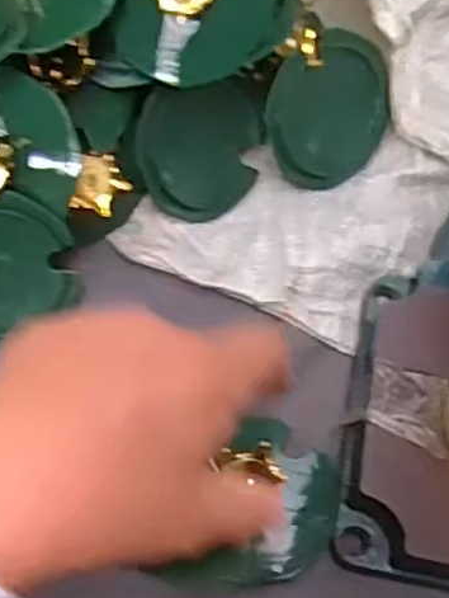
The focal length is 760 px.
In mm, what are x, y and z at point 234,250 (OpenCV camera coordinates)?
(4, -24, 405)

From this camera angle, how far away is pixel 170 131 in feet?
1.293

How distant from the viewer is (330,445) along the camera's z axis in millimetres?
359

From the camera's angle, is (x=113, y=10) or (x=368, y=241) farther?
(x=368, y=241)

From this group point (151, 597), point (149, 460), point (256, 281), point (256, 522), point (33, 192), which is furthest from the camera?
point (256, 281)

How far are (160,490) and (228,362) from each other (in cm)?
4.7

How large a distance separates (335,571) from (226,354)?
0.473ft

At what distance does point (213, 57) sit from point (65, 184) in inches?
5.10

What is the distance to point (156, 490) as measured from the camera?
212mm

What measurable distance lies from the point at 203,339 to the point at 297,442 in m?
0.139

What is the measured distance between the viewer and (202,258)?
40.1 cm

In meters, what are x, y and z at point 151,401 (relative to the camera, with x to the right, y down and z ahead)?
(-0.021, 0.030, 0.217)

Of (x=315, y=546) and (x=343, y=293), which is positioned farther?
(x=343, y=293)

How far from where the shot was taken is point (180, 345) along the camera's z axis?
0.752 feet

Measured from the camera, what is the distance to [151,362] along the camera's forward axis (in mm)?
221

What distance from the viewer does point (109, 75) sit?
37.9 cm

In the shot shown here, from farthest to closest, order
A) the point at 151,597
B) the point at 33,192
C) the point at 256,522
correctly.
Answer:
the point at 33,192 > the point at 151,597 > the point at 256,522

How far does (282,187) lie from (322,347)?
9.8 cm

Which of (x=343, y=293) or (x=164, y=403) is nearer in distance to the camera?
(x=164, y=403)

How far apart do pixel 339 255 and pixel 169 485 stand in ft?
0.690

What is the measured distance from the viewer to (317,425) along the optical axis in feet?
1.188

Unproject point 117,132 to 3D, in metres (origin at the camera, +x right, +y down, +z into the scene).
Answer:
(-0.053, -0.079, 0.377)

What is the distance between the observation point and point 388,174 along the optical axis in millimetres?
432
